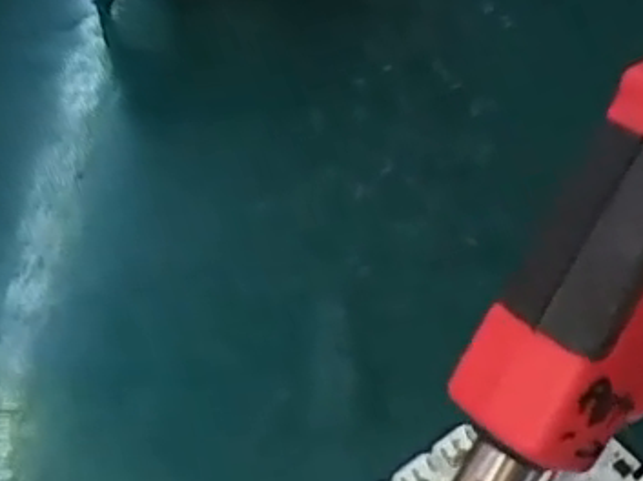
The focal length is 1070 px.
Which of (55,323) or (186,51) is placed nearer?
(55,323)

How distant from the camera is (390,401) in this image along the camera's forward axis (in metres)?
0.327

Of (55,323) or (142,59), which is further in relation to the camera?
(142,59)

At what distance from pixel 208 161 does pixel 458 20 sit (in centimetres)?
14.7

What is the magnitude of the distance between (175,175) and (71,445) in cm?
11.2

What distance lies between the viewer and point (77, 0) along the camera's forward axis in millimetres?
448

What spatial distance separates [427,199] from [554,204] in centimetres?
4.5

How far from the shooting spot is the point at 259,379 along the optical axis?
333 mm

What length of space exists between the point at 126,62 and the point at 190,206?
8.9 cm

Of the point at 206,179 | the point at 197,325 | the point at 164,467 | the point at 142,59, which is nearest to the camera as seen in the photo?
the point at 164,467

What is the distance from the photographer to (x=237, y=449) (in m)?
0.318

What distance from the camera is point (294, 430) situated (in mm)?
320

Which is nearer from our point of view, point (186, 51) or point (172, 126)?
point (172, 126)

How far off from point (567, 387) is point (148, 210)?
8.45 inches

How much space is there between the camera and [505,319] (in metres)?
0.207

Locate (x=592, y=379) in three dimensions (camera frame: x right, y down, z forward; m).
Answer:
(0.051, 0.026, 0.199)

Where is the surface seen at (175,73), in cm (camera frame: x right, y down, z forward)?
(-6.1, -7.1, 45.8)

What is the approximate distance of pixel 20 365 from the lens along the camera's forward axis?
0.340m

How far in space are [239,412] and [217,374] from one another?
0.016 metres

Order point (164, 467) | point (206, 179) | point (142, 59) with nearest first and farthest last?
point (164, 467)
point (206, 179)
point (142, 59)

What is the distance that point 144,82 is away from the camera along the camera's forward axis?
43.8 centimetres

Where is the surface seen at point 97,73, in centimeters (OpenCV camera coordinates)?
(-8.6, -6.5, 42.3)

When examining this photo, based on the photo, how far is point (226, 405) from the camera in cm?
32.9
